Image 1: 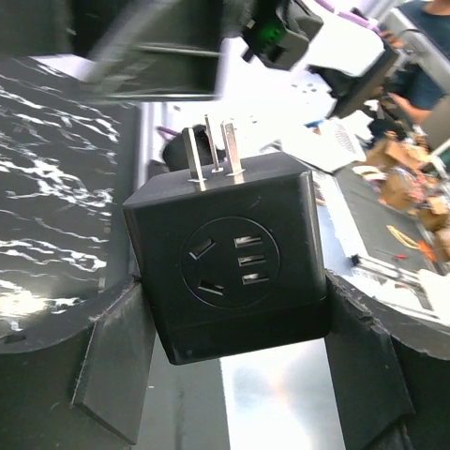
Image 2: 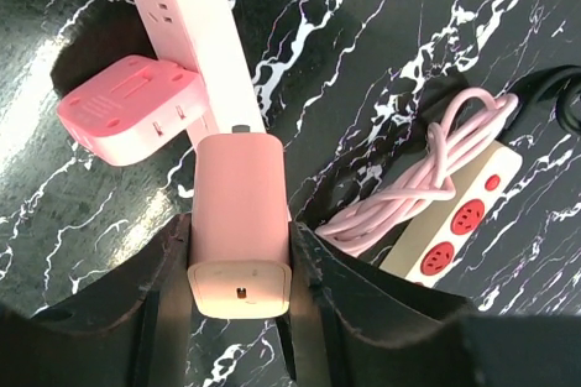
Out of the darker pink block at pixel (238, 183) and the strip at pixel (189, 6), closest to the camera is the darker pink block.
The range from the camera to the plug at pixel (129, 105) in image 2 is two hundred six millimetres.
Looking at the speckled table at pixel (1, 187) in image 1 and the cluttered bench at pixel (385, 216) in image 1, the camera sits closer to the speckled table.
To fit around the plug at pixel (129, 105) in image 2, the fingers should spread fifty-seven millimetres.
